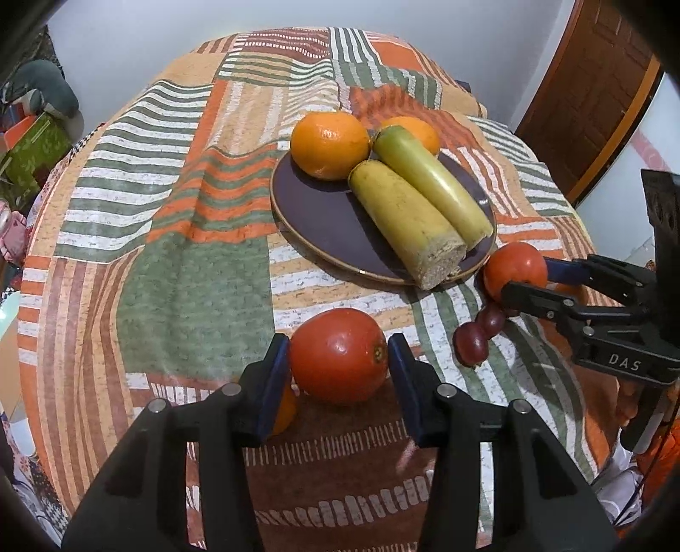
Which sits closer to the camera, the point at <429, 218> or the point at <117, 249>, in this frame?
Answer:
the point at <429, 218>
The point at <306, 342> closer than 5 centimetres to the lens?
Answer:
no
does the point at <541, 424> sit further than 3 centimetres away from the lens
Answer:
yes
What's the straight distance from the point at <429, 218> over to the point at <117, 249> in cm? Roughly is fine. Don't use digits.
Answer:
twenty-four centimetres
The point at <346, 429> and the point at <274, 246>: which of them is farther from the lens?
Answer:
the point at <274, 246>
